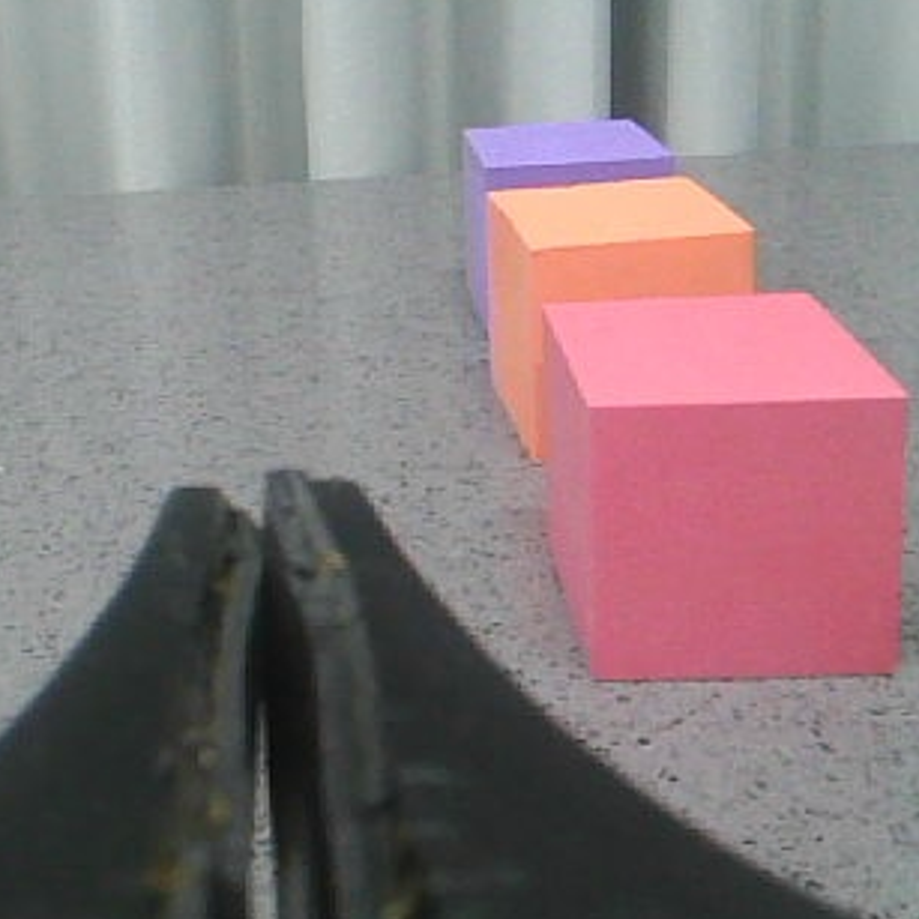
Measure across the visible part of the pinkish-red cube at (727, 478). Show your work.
Real size ~ 8.1 cm
Endpoints: (724, 298), (731, 675)
Size in pixels = sqrt((731 - 724)**2 + (675 - 298)**2) = 377 px
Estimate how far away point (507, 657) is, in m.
0.306
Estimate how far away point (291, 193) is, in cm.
69.2
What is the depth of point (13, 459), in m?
0.419
